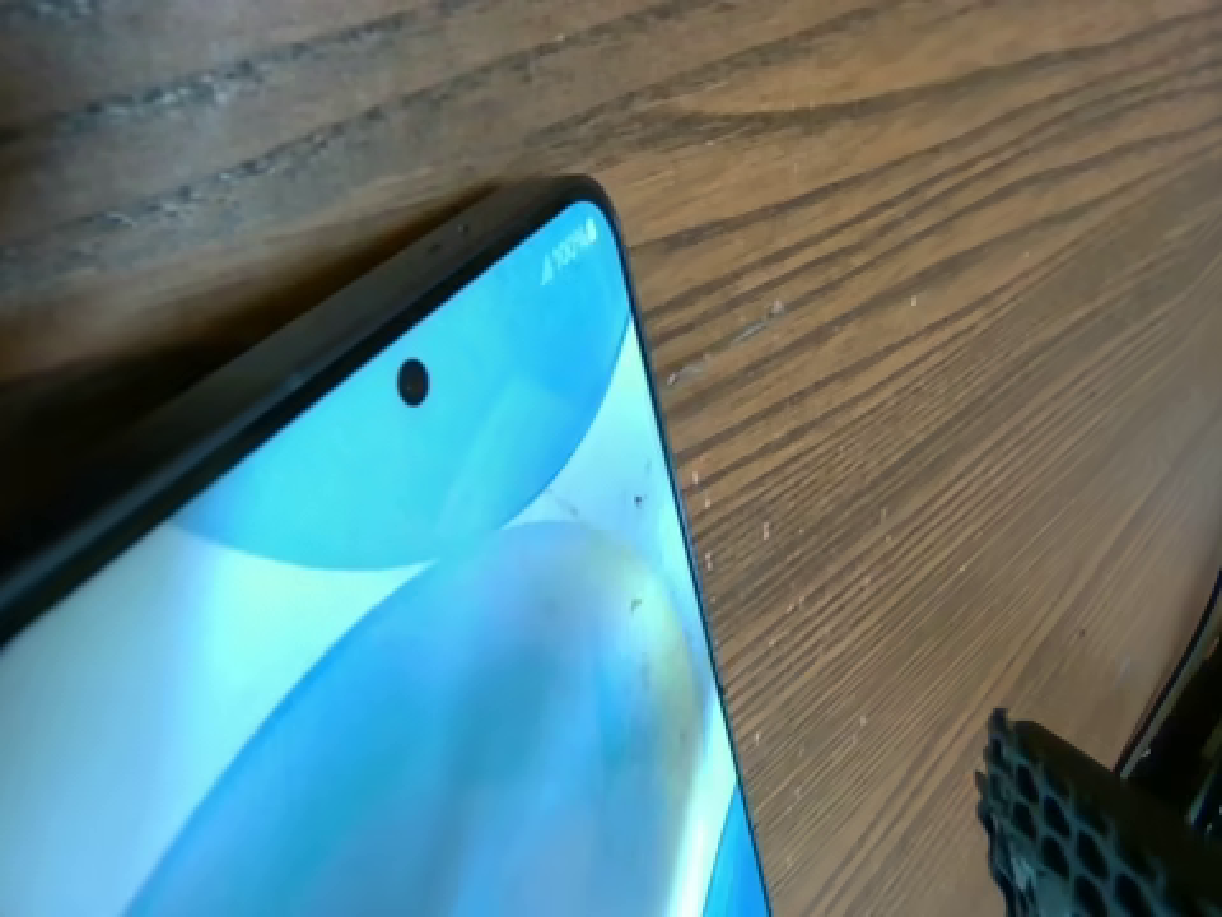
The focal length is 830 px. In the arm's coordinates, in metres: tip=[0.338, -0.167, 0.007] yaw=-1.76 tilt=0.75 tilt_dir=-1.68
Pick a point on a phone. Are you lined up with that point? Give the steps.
Phone: pixel (314, 686)
Where the gripper would land, going straight down: (613, 686)
Gap right in the image ~ -0.036 m
Gap up in the image ~ 0.024 m
Image right, in the arm's axes = (cos(yaw), sin(yaw)) = (cos(-1.76), sin(-1.76)) = (-0.188, -0.982)
Image up, in the arm's axes = (-sin(yaw), cos(yaw)) = (0.982, -0.188)
Move = gap right * image right + gap up * image up = -0.036 * (-0.188, -0.982) + 0.024 * (0.982, -0.188) = (0.030, 0.031) m
Goal = tip + move = (0.338, -0.167) + (0.030, 0.031) = (0.368, -0.136) m
Length of the move = sqrt(0.030**2 + 0.031**2) = 0.043 m
Lined up (within 0.02 m)? 0.043 >= 0.02, so no
